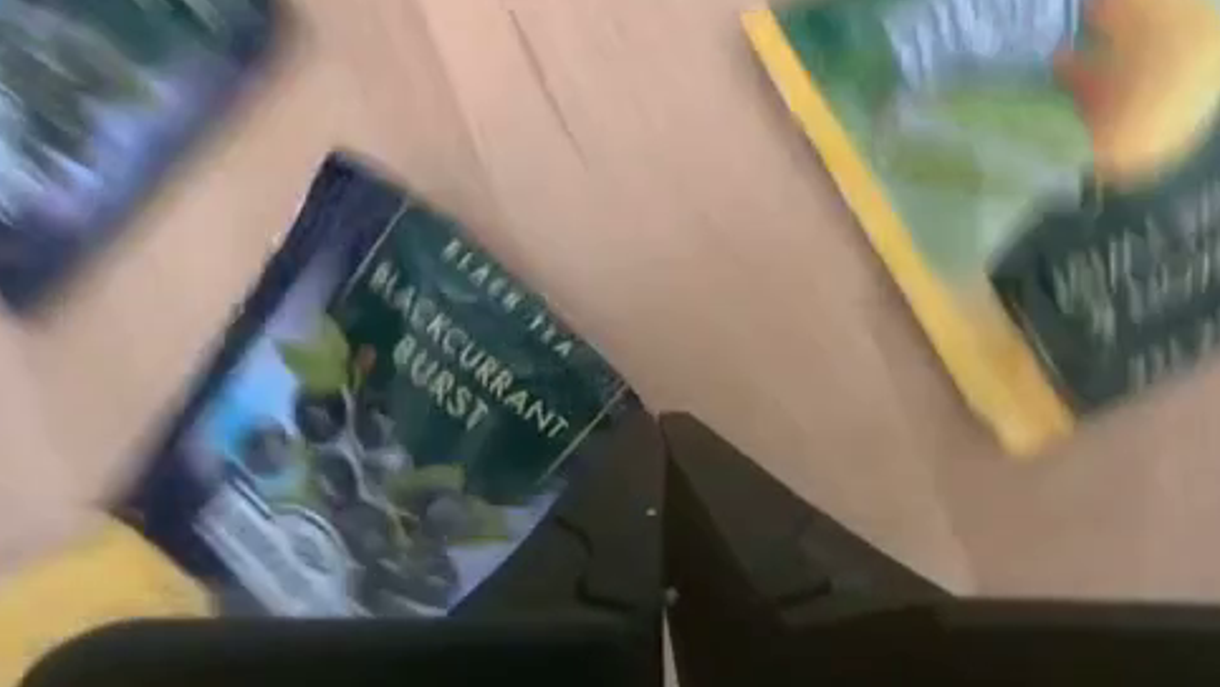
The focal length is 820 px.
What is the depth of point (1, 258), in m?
0.144
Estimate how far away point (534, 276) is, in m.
0.132
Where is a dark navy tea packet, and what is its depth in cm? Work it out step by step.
Location: (400, 405)
Opposite edges: (217, 600), (499, 263)
Size in pixels = sqrt((499 - 217)^2 + (600 - 263)^2) = 439 px
Actual size: about 7.4 cm
Distance = focal length * actual size / size in pixels = 820 * 7.4 / 439 = 13.8 cm
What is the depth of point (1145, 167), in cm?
11.5
